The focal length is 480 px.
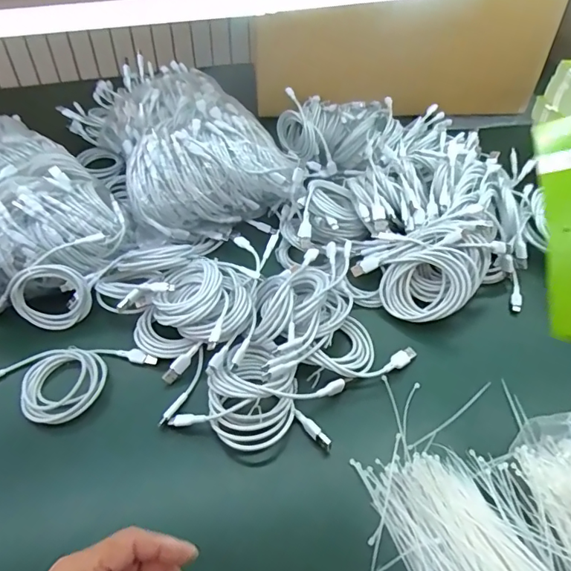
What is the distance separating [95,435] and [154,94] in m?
0.46

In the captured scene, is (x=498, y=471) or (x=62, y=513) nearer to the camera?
(x=498, y=471)

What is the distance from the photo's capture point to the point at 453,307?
552 millimetres

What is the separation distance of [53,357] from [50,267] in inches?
3.93

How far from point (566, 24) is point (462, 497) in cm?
69.7

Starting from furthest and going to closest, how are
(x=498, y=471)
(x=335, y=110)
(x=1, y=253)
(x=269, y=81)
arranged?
(x=269, y=81) > (x=335, y=110) > (x=1, y=253) > (x=498, y=471)

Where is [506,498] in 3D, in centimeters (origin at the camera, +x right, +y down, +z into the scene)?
(18.6, 17.8, 44.0)

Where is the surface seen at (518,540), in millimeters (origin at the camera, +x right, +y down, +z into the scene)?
(185, 201, 419)

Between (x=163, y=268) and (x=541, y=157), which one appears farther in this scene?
(x=163, y=268)

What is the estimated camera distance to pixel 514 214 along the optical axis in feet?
2.00

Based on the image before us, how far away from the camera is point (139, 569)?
0.36 metres

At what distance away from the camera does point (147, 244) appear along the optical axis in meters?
0.59

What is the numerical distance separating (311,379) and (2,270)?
1.178 ft

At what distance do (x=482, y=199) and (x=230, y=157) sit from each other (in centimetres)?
31.0

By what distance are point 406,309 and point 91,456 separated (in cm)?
41.1

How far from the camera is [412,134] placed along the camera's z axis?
699 mm

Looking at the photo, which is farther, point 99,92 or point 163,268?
point 99,92

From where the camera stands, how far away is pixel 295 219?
2.150 ft

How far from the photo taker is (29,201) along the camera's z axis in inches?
21.06

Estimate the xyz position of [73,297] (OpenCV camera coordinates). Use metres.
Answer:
(-0.251, 0.014, 0.561)

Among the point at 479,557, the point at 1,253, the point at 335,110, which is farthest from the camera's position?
the point at 335,110

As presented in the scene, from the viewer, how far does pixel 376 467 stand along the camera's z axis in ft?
1.50

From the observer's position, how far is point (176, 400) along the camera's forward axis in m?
0.50
